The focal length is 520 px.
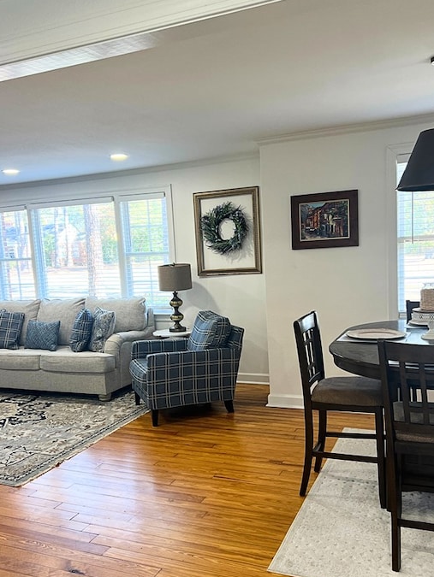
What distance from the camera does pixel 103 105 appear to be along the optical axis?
337 cm

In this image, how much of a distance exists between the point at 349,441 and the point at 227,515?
1.33 metres

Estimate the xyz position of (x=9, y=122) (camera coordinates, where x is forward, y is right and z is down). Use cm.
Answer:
(367, -145, -116)

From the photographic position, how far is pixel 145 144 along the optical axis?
183 inches

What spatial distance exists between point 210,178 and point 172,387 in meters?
2.47

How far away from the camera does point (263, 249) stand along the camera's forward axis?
16.3 ft

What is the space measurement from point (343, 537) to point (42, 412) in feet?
10.7

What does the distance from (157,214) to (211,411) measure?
2486 millimetres

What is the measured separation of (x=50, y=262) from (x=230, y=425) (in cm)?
364

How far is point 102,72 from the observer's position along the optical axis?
8.91ft

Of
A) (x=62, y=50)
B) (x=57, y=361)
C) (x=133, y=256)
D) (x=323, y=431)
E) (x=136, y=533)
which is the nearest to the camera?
(x=62, y=50)

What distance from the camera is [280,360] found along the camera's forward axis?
15.6 ft

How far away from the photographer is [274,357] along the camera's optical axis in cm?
478

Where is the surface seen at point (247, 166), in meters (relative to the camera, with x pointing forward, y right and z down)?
(5.52, 0.32, -1.28)

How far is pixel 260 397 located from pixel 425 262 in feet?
6.51

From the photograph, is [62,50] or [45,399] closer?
[62,50]

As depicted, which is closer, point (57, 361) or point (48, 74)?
point (48, 74)

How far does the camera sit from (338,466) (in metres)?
3.34

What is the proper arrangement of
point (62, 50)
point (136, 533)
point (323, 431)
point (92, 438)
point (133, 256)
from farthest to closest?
1. point (133, 256)
2. point (92, 438)
3. point (323, 431)
4. point (136, 533)
5. point (62, 50)

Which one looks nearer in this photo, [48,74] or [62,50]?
[62,50]

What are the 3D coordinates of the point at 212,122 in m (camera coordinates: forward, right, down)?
(4.00, -0.03, -1.26)

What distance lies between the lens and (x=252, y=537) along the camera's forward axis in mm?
2544

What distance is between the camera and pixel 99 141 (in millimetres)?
4423
